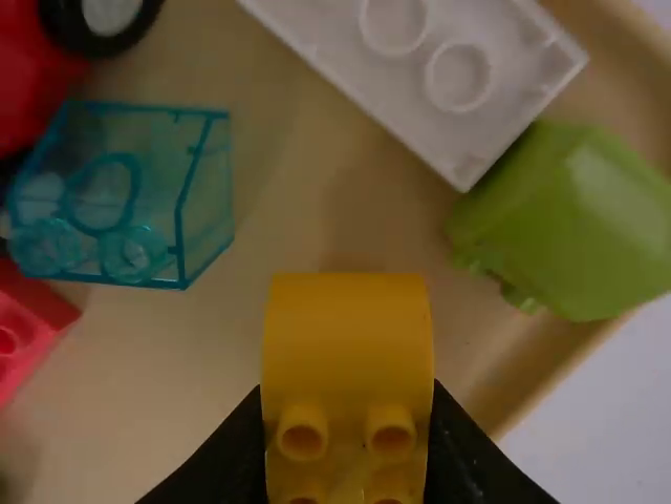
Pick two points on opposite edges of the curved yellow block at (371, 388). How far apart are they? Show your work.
True size ≈ 3.2 cm
Edge pixels: (260, 388), (433, 388)
Apparent size = 433 - 260 = 173 px
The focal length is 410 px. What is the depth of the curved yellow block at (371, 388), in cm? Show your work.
Depth = focal length * true size / apparent size = 410 * 3.2 / 173 = 7.6 cm
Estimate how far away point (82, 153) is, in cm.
8.4
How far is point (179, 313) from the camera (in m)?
0.114
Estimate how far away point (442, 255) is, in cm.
10.4
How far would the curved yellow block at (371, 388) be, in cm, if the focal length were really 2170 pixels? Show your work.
Depth = focal length * true size / apparent size = 2170 * 3.2 / 173 = 40.1 cm
